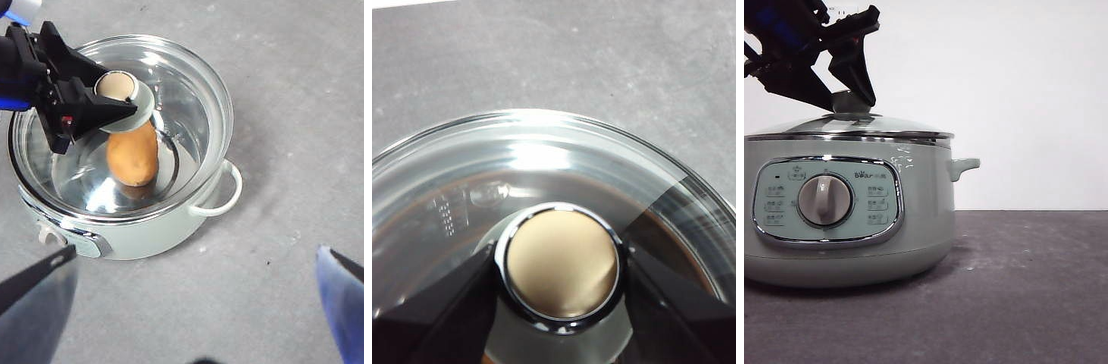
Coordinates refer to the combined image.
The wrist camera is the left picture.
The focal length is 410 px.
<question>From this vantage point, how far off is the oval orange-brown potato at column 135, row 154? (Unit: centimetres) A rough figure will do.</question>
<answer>48 cm or so.</answer>
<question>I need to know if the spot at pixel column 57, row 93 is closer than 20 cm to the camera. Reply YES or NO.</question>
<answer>NO</answer>
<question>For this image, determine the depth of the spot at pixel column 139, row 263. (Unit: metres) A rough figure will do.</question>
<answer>About 0.52 m from the camera.</answer>
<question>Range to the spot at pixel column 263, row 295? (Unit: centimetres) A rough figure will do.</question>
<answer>Its depth is about 50 cm.</answer>
